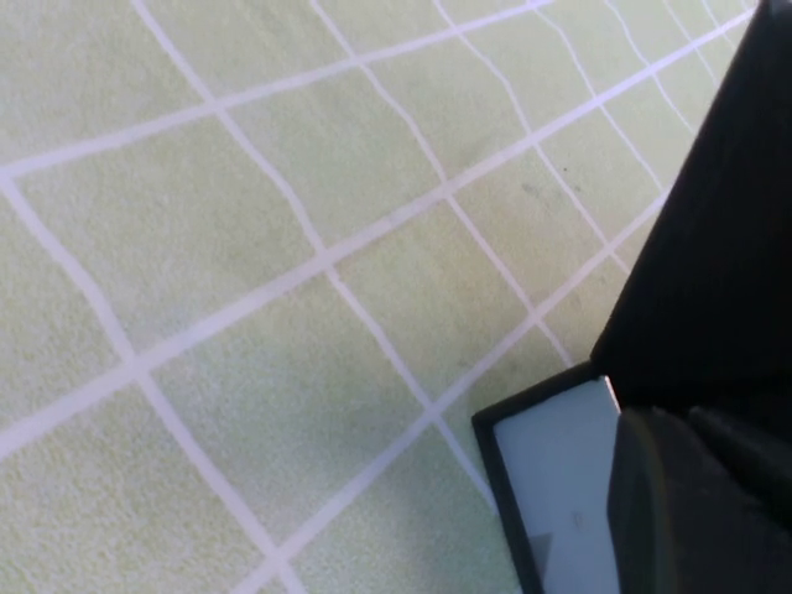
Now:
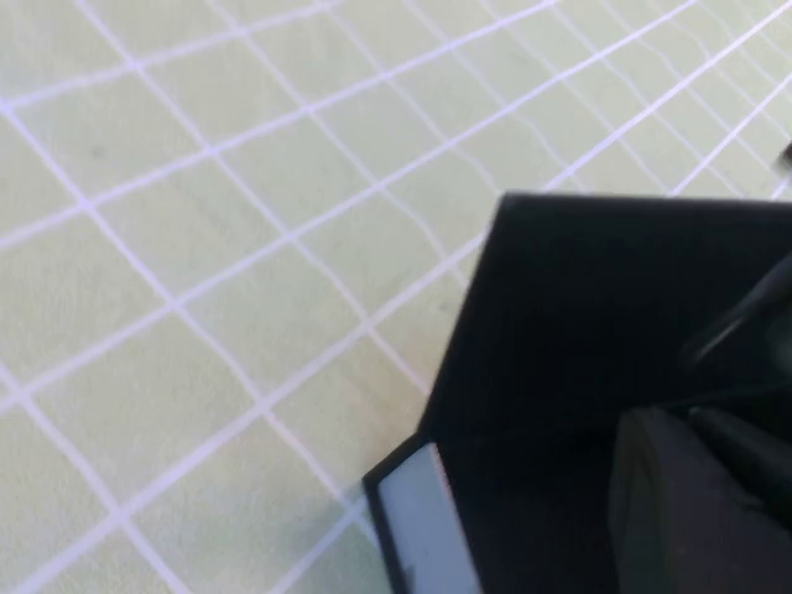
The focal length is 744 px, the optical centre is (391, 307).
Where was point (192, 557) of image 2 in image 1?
[233, 439]
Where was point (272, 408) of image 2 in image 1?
[336, 266]
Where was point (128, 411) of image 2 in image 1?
[152, 229]
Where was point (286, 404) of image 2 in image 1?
[353, 262]
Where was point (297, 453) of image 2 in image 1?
[366, 327]
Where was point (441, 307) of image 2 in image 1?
[525, 187]
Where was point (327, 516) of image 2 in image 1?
[402, 412]
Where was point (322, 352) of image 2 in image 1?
[395, 208]
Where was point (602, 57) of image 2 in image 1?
out of view
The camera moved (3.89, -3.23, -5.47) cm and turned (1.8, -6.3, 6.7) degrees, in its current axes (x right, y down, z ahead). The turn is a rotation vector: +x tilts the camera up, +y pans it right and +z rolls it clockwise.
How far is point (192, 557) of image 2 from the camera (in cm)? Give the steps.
Match in image 1: (233, 439)
Lens distortion: small
Without the rotation = (233, 439) rotated by (-1.8, 6.3, -6.7) degrees = (334, 474)
Shift in x = 334 − 192 = 142 px
Pixels from centre = 334 − 391 = -57 px
Depth = (focal length × move right − pixels from centre × move ahead) / shift = (744 × 3.89 − (-57) × (-5.47)) / 142 = (2894.16 − 311.79) / 142 = 2582.37 / 142 = 18.2 cm
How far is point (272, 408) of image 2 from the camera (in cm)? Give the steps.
Match in image 1: (336, 266)
Lens distortion: small
Without the rotation = (336, 266) rotated by (-1.8, 6.3, -6.7) degrees = (415, 291)
Shift in x = 415 − 272 = 143 px
Pixels from centre = 415 − 391 = 24 px
Depth = (focal length × move right − pixels from centre × move ahead) / shift = (744 × 3.89 − 24 × (-5.47)) / 143 = (2894.16 − (-131.28)) / 143 = 3025.44 / 143 = 21.2 cm
